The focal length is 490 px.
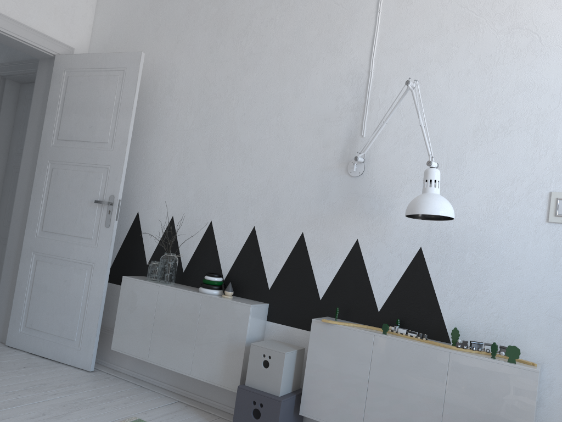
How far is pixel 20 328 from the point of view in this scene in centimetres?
331

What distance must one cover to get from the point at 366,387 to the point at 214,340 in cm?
86

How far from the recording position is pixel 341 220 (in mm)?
2511

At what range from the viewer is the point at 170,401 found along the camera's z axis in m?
2.72

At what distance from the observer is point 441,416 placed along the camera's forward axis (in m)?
1.99

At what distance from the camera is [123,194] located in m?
3.36

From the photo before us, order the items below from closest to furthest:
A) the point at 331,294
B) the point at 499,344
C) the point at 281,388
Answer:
1. the point at 499,344
2. the point at 281,388
3. the point at 331,294

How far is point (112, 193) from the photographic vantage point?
3122 millimetres

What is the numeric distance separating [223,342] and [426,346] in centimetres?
107

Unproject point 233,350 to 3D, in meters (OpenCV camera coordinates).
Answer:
(-0.25, 0.71, 2.54)

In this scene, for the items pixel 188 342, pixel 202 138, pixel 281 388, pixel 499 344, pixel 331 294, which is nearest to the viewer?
pixel 499 344

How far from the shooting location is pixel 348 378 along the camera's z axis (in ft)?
7.24

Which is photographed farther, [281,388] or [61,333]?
[61,333]

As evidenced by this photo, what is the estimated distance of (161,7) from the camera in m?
3.39

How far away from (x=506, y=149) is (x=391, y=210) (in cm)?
58

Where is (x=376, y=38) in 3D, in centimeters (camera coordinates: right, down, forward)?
(49, -91, 253)

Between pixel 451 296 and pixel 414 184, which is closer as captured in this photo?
pixel 451 296

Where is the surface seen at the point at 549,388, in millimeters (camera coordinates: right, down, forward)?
(1082, 701, 1965)

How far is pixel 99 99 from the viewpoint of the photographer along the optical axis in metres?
3.25

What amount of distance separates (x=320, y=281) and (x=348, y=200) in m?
0.44

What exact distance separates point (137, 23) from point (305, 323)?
246cm

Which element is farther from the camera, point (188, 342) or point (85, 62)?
point (85, 62)

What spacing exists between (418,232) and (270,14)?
1587 mm
